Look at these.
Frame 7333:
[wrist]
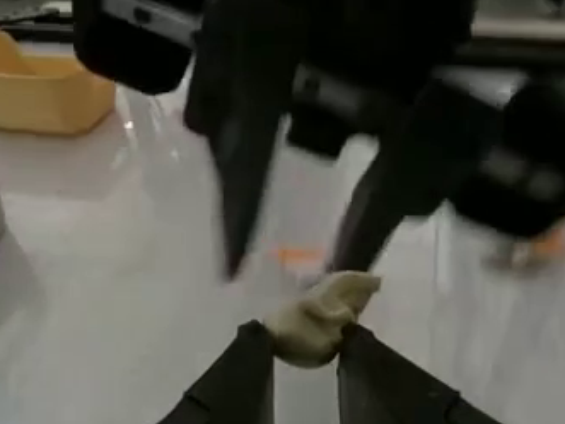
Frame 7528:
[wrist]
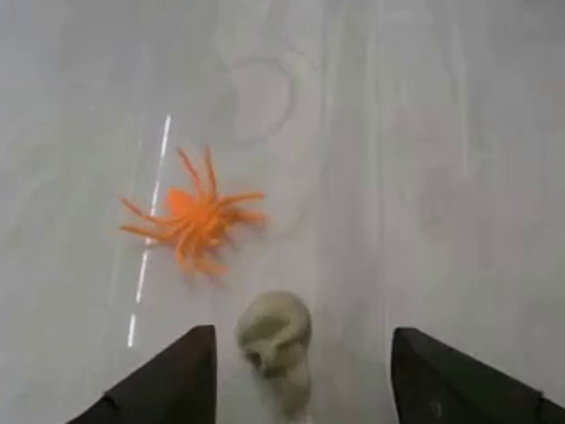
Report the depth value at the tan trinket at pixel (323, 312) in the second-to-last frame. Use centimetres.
11.1cm.

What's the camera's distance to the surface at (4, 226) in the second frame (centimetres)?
13.4cm.

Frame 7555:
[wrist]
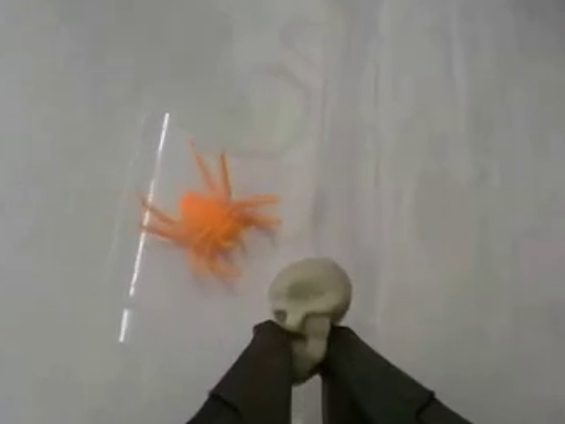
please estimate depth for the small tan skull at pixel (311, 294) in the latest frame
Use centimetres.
10.7cm.

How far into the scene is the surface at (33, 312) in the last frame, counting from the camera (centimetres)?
13.0cm.

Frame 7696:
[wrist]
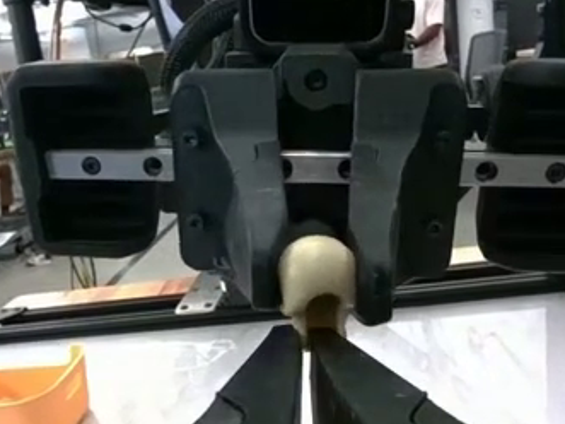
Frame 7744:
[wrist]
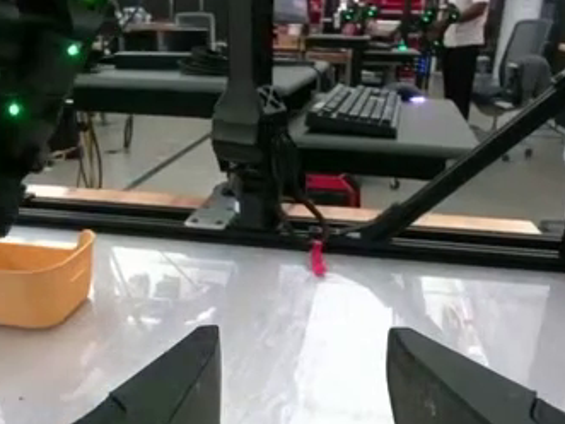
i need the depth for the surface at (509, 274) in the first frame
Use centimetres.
34.8cm.

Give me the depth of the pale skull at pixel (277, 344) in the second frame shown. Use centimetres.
11.8cm.

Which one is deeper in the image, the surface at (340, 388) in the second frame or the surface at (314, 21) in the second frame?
The surface at (314, 21) in the second frame.

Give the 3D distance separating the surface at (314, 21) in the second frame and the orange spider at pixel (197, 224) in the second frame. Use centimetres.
7.4cm.

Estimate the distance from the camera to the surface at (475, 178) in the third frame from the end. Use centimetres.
15.4cm.

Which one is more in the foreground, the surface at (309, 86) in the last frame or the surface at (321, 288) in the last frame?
The surface at (321, 288) in the last frame.

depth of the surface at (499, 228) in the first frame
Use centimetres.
21.3cm.

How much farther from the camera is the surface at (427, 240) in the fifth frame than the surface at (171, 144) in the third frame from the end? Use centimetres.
48.7cm.

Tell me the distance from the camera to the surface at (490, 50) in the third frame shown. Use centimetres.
17.6cm.

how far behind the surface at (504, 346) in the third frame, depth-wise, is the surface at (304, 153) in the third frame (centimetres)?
2.3cm.

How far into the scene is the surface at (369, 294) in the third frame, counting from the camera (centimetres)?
13.6cm.

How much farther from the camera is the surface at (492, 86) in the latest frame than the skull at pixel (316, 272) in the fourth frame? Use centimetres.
455.3cm.

